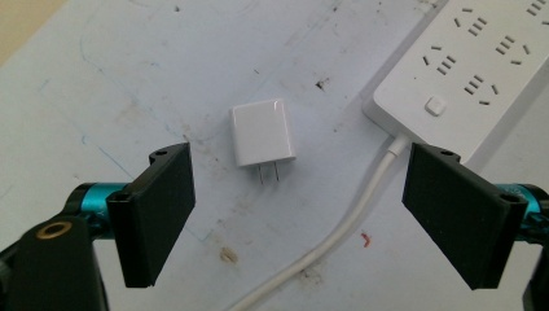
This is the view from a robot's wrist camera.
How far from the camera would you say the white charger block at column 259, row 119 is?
0.219 meters
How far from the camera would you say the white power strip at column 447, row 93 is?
0.214 meters
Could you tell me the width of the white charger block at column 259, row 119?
0.043 meters
